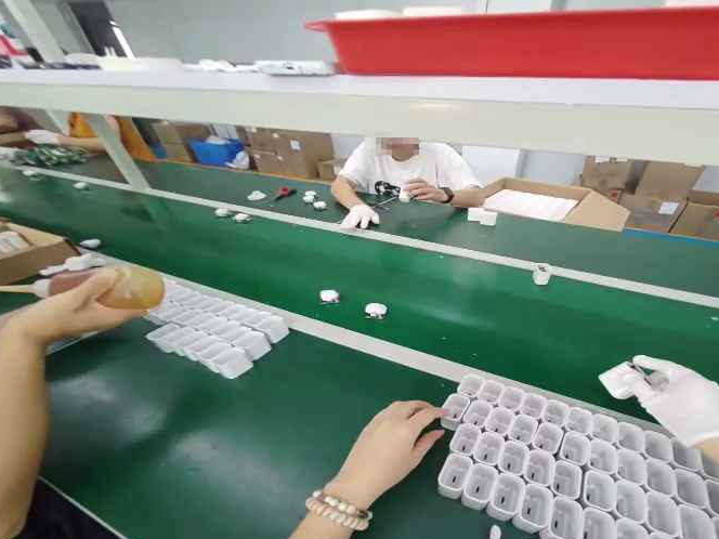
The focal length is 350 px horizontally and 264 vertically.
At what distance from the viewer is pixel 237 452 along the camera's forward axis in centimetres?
53.4

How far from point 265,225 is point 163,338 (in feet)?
2.230

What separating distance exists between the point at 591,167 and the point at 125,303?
3058mm

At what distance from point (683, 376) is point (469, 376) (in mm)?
244

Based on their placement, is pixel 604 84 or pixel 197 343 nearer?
pixel 604 84

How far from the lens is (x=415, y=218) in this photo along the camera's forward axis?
3.823 ft

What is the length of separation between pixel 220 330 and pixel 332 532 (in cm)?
42.9

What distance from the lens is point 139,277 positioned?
19.48 inches

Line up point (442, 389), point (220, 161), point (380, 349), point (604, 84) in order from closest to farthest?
point (604, 84), point (442, 389), point (380, 349), point (220, 161)

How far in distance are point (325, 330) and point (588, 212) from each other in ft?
3.780

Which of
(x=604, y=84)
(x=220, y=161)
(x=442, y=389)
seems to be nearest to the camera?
(x=604, y=84)

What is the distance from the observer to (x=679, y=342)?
52.2 centimetres

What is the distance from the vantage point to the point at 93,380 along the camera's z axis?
0.660m

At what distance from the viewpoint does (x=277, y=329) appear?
61.8 centimetres

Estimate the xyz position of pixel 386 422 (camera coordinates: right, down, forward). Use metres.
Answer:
(0.028, 0.216, 0.345)

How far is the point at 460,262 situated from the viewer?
0.814 meters

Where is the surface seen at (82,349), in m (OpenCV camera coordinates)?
(-0.464, 0.190, 0.691)

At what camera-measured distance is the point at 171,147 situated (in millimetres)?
6617

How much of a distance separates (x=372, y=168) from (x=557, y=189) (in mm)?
830

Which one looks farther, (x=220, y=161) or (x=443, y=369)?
(x=220, y=161)

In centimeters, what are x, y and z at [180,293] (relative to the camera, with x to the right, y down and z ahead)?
(-33.1, 6.6, 74.9)

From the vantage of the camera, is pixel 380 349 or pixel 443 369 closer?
pixel 443 369

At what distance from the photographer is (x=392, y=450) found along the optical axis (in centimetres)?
31.0
